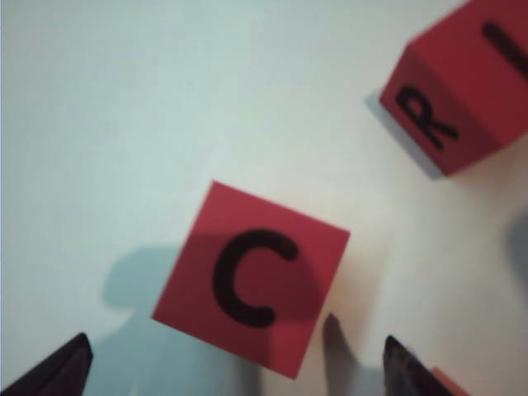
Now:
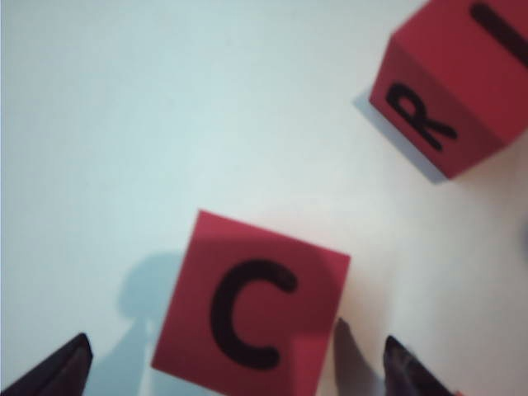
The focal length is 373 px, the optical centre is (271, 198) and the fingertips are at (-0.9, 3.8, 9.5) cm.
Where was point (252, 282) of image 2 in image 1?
[255, 249]
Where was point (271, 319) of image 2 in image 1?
[270, 283]
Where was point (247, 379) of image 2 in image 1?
[243, 334]
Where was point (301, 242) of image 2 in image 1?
[305, 217]
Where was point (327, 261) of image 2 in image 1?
[327, 235]
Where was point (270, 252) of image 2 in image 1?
[275, 223]
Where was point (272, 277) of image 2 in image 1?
[275, 245]
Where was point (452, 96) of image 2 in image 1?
[458, 99]
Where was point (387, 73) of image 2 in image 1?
[399, 77]
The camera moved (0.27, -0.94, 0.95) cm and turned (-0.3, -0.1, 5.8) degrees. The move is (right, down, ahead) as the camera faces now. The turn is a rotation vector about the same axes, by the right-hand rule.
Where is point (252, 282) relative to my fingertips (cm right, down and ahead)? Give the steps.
Same point in image 1: (255, 249)
Lens distortion: small
With the camera's turn undone = (255, 249) rotated by (0.3, 0.1, -5.8) degrees = (261, 248)
Disparity in y = 248 - 282 = -34 px
Pixels from centre = 248 - 198 = 50 px
Depth = (focal length × move down - pixels from centre × move ahead) / disparity = (373 × (-0.94) - 50 × 0.95) / (-34) = (-350.62 - 47.5) / (-34) = -398.12 / (-34) = 11.7 cm
Right of the camera = (x - centre x) × depth / focal length = (252 - 271) × 11.7 / 373 = -0.6 cm
Down from the camera = (y - centre y) × depth / focal length = (282 - 198) × 11.7 / 373 = 2.6 cm
From the fingertips = (right, down, depth) - fingertips = (-0.6, 2.6, 11.7) - (-0.9, 3.8, 9.5) = (0.3, -1.2, 2.2) cm
Would closing now pinch that exact spot? no
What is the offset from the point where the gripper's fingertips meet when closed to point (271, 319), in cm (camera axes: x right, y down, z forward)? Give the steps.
Same point in image 1: (270, 283)
Lens distortion: small
With the camera's turn undone = (270, 283) rotated by (0.3, 0.1, -5.8) degrees = (279, 281)
Disparity in y = 281 - 319 = -38 px
Pixels from centre = 281 - 198 = 83 px
Depth = (focal length × move down - pixels from centre × move ahead) / disparity = (373 × (-0.94) - 83 × 0.95) / (-38) = (-350.62 - 78.85) / (-38) = -429.47 / (-38) = 11.3 cm
Right of the camera = (x - centre x) × depth / focal length = (271 - 271) × 11.3 / 373 = 0.0 cm
Down from the camera = (y - centre y) × depth / focal length = (319 - 198) × 11.3 / 373 = 3.7 cm
From the fingertips = (right, down, depth) - fingertips = (0.0, 3.7, 11.3) - (-0.9, 3.8, 9.5) = (0.9, -0.1, 1.8) cm
Would closing now pinch that exact spot? no
